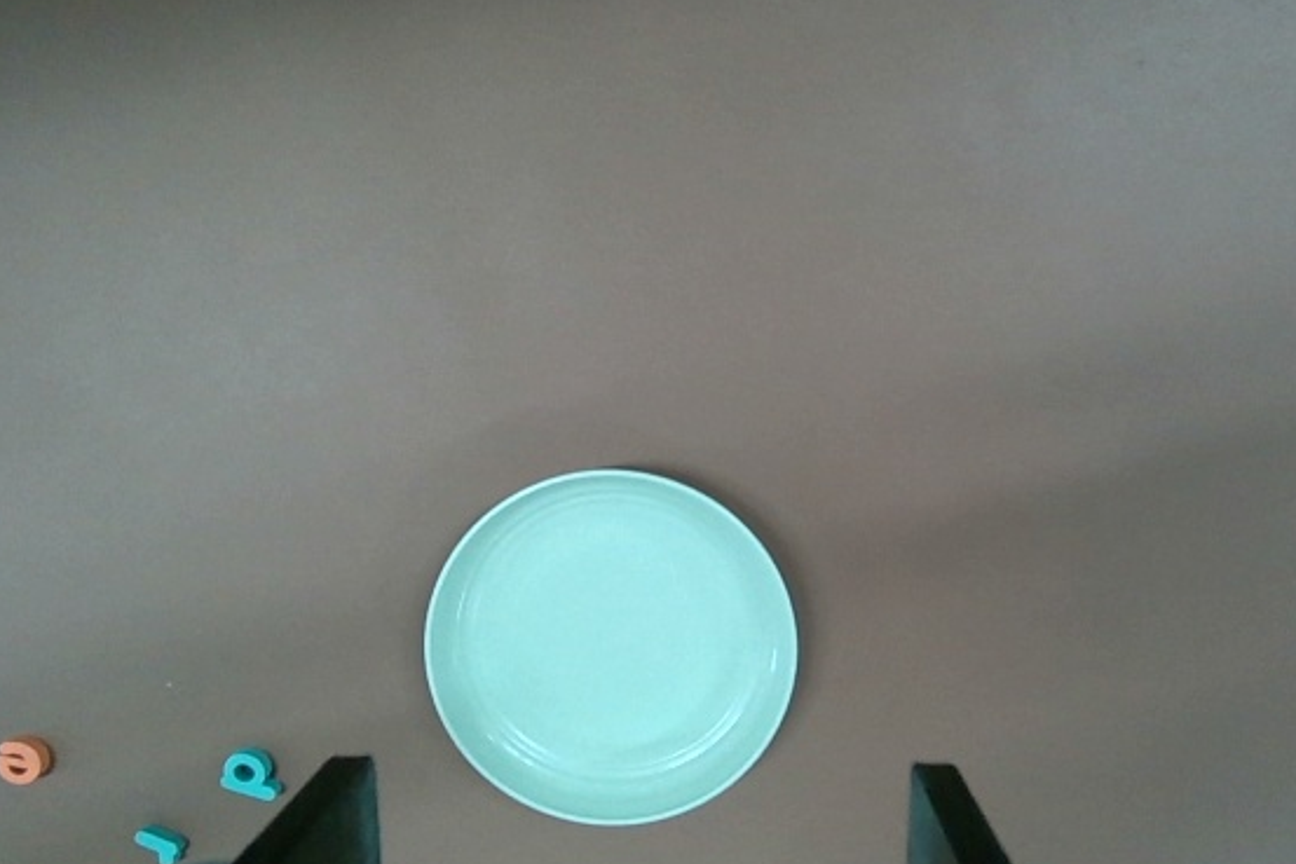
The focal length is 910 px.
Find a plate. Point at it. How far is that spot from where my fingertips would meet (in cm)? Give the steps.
Where the fingertips would meet: at (651, 783), depth: about 16.4 cm
Plate: at (615, 642), depth: about 50.4 cm
Forward = object depth - fingertip depth = 50.4 - 16.4 = 34.0 cm
Right of the fingertips: about -4.3 cm
Down from the fingertips: about 4.6 cm
Total distance = sqrt(forward^2 + right^2 + down^2) = sqrt(34.0^2 + (-4.3)^2 + 4.6^2) = 34.6 cm
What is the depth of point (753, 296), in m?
0.479
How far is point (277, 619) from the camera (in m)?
0.507
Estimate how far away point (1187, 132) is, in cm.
46.5
